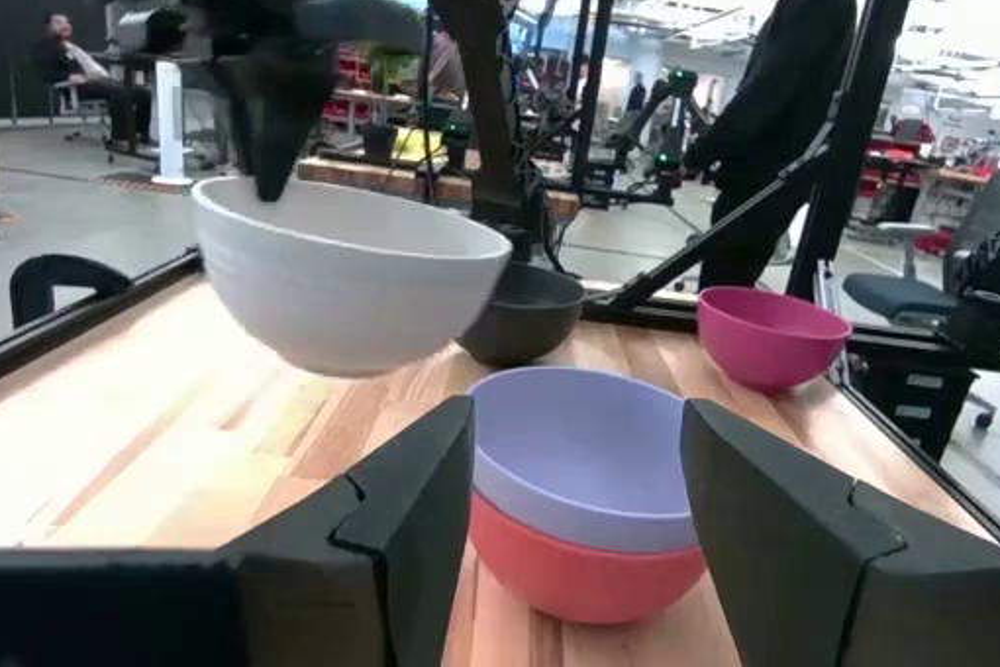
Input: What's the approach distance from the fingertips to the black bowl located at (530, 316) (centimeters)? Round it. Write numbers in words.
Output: forty-three centimetres
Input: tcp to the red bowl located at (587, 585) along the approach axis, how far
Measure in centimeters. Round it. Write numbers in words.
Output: eleven centimetres
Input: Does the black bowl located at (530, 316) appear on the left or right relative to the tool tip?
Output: left
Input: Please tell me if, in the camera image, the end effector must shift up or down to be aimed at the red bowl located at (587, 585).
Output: down
